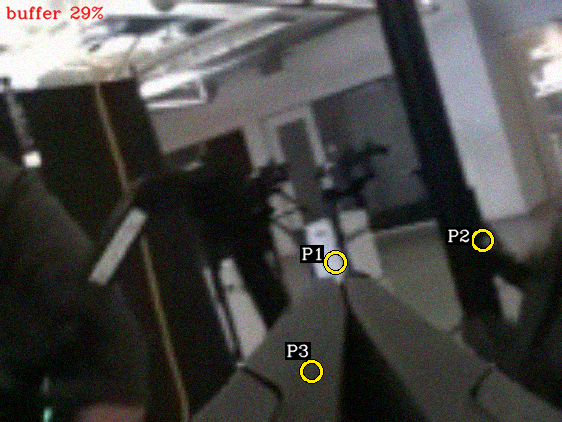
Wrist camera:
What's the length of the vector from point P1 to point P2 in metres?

4.008 m.

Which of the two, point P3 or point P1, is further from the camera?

Point P1.

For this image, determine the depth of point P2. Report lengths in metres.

0.766 m.

